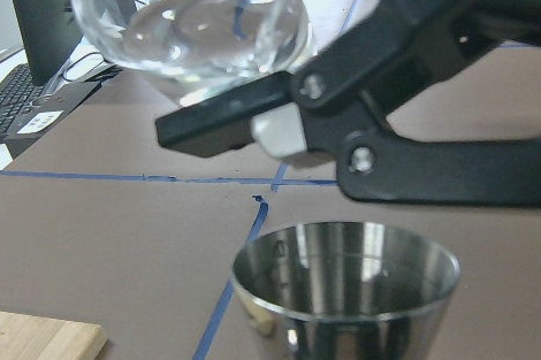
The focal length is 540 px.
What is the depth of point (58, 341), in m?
0.44
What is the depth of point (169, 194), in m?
0.64
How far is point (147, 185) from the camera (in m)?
0.66
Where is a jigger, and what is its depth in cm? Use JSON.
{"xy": [324, 327], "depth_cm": 17.1}
